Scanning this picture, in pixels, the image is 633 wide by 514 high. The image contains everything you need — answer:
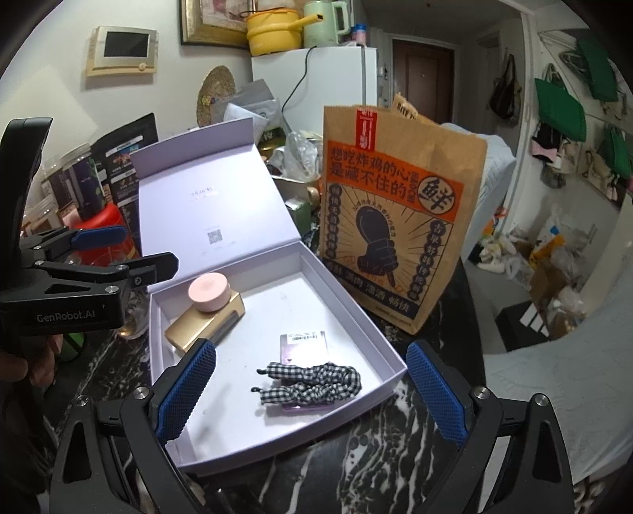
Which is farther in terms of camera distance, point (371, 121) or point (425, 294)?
point (425, 294)

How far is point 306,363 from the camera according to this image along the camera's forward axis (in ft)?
0.775

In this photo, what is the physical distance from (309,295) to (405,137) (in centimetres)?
23.1

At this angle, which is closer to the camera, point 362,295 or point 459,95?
point 362,295

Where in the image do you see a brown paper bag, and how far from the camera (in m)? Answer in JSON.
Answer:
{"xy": [395, 222], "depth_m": 0.221}

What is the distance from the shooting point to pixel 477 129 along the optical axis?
6.280ft

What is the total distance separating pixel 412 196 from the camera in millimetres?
192

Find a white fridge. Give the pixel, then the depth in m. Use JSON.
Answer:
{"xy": [328, 83], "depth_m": 0.732}

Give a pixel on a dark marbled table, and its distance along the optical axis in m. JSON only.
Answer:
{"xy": [356, 454], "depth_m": 0.177}

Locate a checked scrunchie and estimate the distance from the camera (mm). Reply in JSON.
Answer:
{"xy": [313, 382], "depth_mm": 202}

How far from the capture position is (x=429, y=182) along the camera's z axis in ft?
0.568

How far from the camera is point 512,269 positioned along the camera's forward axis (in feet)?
4.280

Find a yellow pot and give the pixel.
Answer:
(273, 28)

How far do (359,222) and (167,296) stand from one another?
257mm

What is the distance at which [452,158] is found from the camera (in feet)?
0.486

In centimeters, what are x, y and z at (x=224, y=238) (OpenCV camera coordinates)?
(-11.8, -4.2, 31.2)

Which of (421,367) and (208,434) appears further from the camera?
(208,434)

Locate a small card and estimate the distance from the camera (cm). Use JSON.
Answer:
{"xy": [304, 345], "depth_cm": 25.3}

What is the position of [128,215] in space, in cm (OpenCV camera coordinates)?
(-34.2, -10.2, 35.1)

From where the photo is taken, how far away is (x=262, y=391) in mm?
196

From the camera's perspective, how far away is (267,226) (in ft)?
1.086

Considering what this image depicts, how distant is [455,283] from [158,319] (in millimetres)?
430

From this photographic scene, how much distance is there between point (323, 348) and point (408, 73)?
385.0 cm
